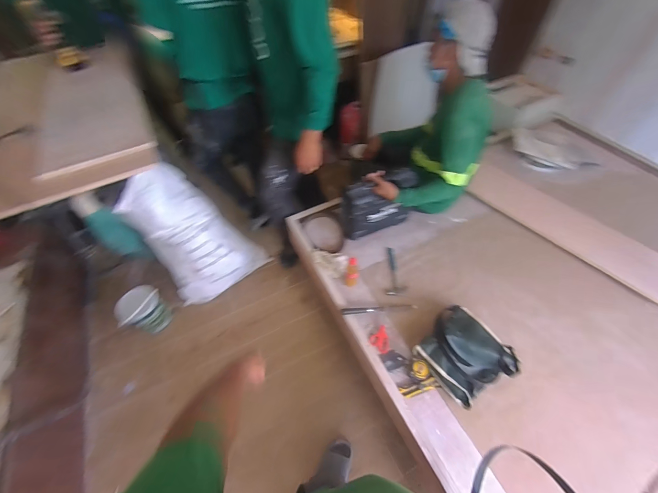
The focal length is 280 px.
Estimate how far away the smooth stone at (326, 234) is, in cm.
139.2
